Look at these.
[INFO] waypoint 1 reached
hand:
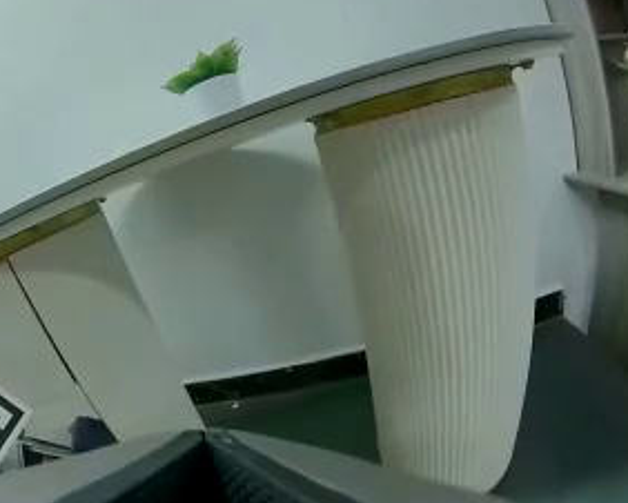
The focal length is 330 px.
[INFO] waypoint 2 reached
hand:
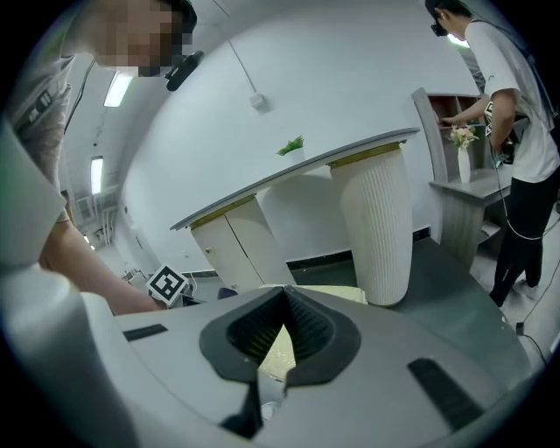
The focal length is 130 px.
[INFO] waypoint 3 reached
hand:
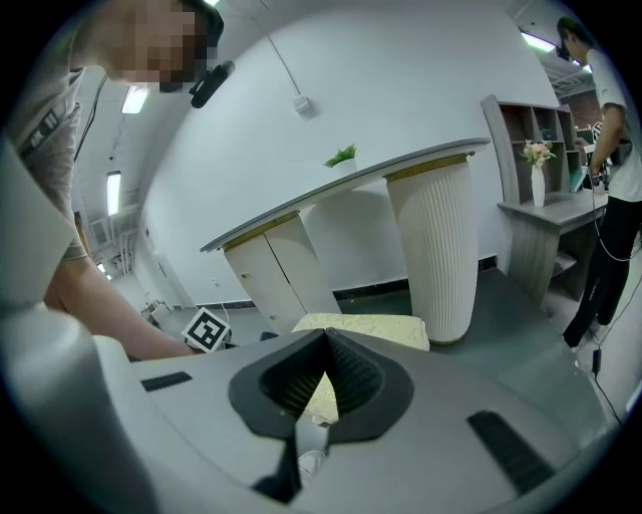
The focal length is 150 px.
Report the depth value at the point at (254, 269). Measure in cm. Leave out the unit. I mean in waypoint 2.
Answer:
61.4
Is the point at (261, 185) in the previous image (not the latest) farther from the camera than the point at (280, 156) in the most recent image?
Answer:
Nope
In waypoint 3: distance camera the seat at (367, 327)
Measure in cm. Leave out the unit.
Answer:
32.8
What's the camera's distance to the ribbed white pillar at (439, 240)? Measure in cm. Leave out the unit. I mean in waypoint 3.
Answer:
38.8
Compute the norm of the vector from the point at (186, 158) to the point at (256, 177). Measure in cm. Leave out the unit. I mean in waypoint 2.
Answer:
77.4
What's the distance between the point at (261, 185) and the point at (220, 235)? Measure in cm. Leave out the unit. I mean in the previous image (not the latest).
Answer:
29.7
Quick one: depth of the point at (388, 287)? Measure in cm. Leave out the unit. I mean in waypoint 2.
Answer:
47.3
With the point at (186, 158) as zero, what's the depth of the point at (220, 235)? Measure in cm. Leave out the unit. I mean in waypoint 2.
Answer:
-48.5
